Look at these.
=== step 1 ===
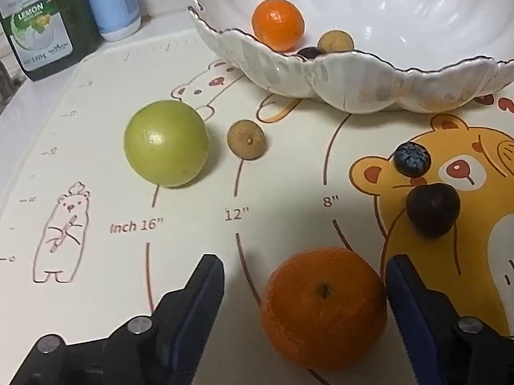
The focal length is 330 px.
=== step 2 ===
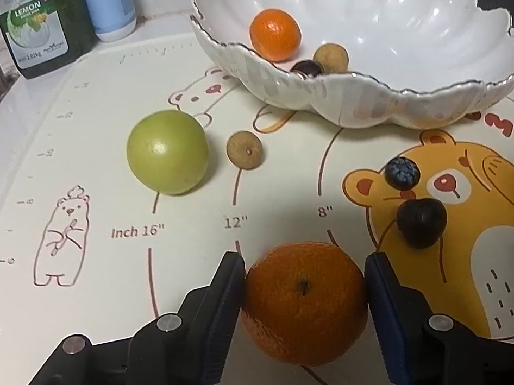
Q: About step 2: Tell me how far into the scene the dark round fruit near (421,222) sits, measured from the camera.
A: 6.2 inches
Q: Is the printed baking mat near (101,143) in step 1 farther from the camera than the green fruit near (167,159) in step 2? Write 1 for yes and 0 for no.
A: 1
